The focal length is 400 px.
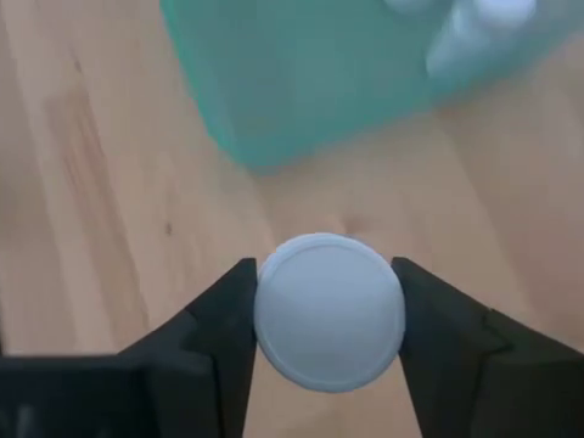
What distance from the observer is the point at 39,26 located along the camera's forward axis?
0.994 ft

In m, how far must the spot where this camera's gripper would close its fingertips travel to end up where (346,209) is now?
0.165

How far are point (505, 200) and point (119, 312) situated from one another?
0.270 meters

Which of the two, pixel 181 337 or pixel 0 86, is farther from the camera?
pixel 0 86

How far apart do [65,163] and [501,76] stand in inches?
12.82

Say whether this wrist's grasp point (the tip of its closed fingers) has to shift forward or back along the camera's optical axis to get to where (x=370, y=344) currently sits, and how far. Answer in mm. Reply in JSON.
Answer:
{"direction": "back", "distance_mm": 18}

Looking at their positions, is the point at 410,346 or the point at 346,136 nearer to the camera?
the point at 410,346

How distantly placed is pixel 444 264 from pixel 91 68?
0.294 metres

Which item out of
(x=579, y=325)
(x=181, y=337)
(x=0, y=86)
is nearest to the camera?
(x=181, y=337)

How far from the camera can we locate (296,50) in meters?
0.300

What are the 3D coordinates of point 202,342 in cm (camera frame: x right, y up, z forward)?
(-1.4, -2.0, 6.1)

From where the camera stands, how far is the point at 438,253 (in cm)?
26.4

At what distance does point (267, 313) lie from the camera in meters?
0.092

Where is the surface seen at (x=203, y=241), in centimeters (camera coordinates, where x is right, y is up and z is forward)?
(-6.0, -1.5, 26.3)

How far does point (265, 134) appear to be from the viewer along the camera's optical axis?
11.12 inches

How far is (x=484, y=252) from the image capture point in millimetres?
265

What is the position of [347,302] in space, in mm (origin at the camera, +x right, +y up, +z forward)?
(13, -19, 92)

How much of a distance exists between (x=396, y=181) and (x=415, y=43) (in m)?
0.114

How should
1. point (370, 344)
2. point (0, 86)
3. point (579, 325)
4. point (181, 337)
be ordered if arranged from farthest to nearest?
1. point (0, 86)
2. point (579, 325)
3. point (370, 344)
4. point (181, 337)

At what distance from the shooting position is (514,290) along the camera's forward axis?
0.849 feet

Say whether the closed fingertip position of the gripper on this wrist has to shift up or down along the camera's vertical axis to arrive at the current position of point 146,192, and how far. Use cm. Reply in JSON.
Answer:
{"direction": "up", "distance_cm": 3.8}

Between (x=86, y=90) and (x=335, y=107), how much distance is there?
0.187 m

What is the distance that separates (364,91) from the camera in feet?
0.957

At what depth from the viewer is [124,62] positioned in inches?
11.65

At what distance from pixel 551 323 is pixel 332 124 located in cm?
19.3

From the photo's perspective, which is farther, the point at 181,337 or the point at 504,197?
the point at 504,197

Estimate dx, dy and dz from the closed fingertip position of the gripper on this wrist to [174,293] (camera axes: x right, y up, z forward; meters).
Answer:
(-0.083, -0.030, 0.145)
